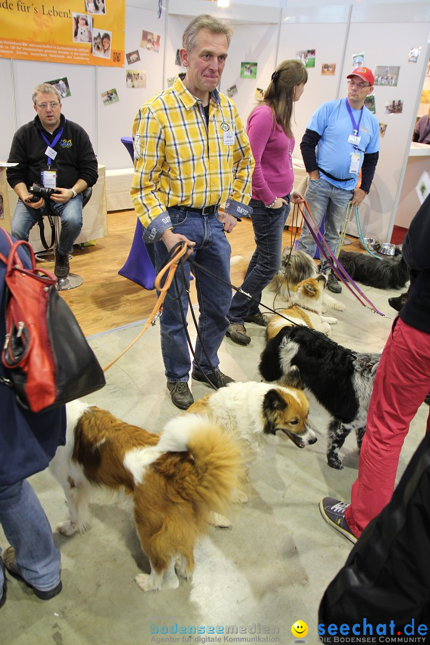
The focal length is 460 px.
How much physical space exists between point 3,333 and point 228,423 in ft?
3.55

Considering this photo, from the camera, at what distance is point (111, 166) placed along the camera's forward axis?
629cm

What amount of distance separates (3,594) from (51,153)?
3217 mm

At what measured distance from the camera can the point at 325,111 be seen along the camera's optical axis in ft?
13.0

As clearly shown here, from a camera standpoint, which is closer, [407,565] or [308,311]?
[407,565]

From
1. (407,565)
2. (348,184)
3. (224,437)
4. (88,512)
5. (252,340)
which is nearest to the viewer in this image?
(407,565)

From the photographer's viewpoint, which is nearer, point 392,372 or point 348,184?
point 392,372

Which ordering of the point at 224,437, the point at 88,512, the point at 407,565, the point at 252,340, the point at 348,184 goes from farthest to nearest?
the point at 348,184, the point at 252,340, the point at 88,512, the point at 224,437, the point at 407,565

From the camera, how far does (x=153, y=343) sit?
3264 mm

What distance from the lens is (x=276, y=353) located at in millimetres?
2695

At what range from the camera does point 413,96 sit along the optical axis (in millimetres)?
5293

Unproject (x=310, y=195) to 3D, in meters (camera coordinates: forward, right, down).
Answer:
(4.16, 0.85, -1.14)

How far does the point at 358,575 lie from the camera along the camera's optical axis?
0.83m

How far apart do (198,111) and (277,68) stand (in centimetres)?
107

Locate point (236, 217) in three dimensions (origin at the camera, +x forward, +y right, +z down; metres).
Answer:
(2.52, 0.12, -0.57)

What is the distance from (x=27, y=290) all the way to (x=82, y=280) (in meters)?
3.11

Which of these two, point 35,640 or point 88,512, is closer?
point 35,640

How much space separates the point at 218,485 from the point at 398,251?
4537mm

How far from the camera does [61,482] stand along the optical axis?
174 centimetres

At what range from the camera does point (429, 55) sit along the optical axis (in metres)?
5.07

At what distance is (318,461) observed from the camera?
2383 mm

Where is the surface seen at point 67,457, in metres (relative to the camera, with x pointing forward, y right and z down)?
(1.69, -0.54, 0.49)

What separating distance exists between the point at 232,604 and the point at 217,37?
225 cm
